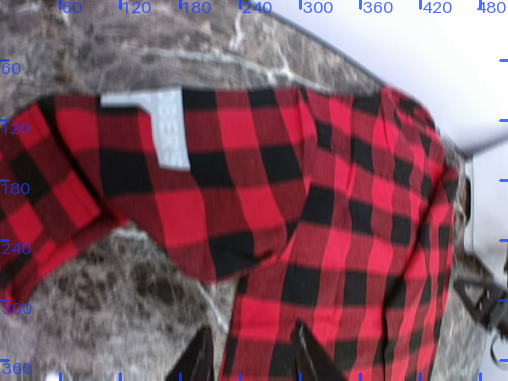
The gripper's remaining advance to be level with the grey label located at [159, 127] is 156 mm.
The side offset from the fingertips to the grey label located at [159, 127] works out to 77 mm to the left.
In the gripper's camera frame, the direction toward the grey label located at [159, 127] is up.
